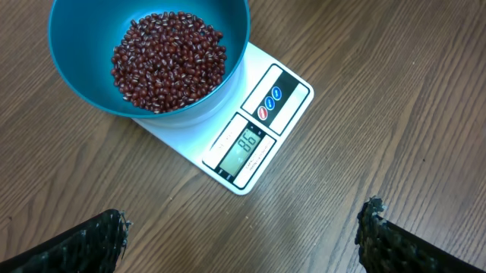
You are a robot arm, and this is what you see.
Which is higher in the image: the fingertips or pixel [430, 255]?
In the image, the fingertips appear higher than pixel [430, 255].
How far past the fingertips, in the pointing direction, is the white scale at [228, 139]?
17.0 cm in the pointing direction.
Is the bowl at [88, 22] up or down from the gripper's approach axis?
In the gripper's frame, the vertical direction toward the bowl at [88, 22] is up.
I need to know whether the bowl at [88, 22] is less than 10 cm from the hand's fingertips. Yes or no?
No
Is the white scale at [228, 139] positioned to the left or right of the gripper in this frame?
The white scale at [228, 139]? left.
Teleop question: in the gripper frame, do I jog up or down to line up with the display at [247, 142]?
In the tool frame, pointing straight at the display at [247, 142] requires the gripper to move down.
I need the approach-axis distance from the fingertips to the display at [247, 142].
17.0 cm in the pointing direction.
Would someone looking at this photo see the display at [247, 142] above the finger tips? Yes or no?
Yes.
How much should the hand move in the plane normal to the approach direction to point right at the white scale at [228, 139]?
Go 1.6 cm to the left and 4.8 cm down.
